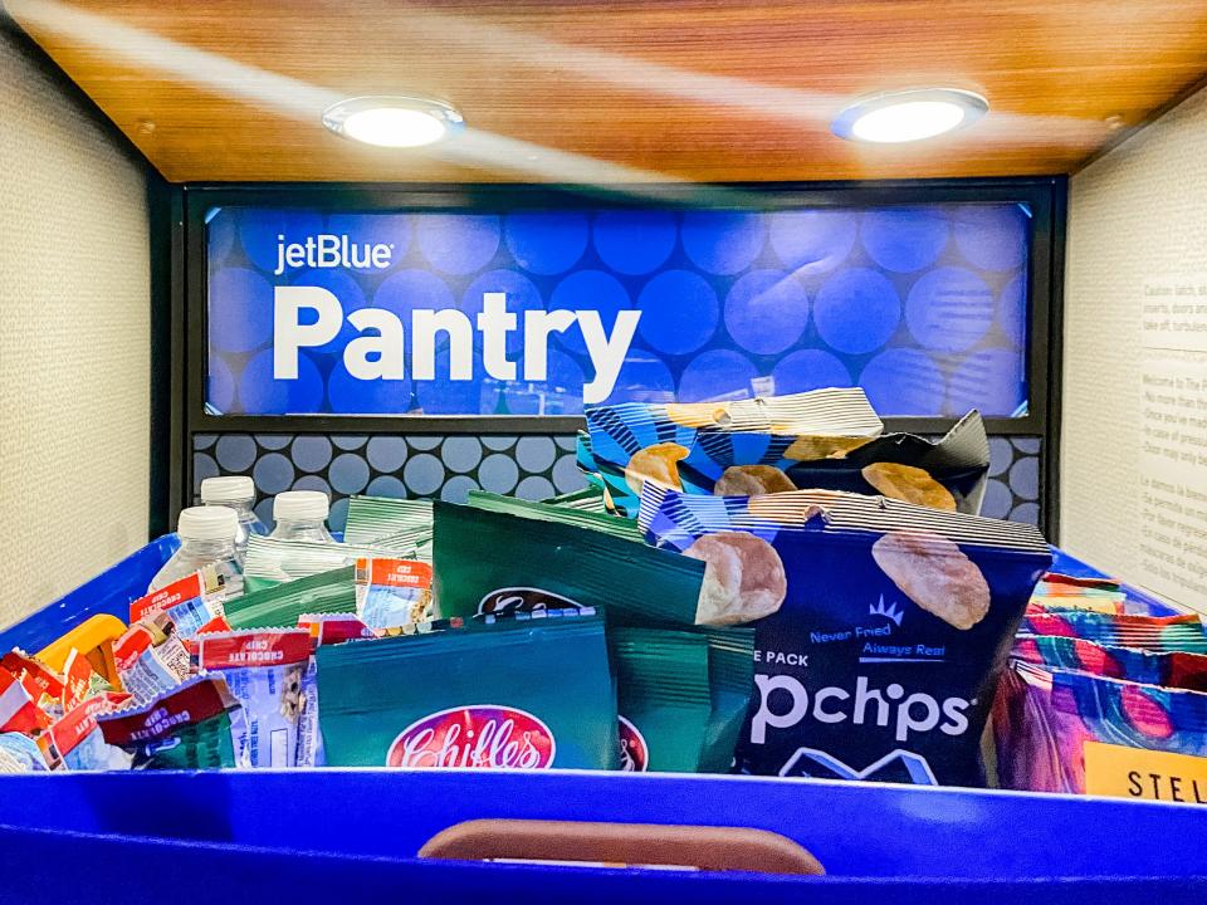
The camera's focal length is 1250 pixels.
Could you tell me how long the bin handle cutout at x=622, y=846 is in the real world?
0.14 m
Estimate the true distance between the bin handle cutout at x=622, y=846 and the green snack bag at x=473, y=695.
0.10 m
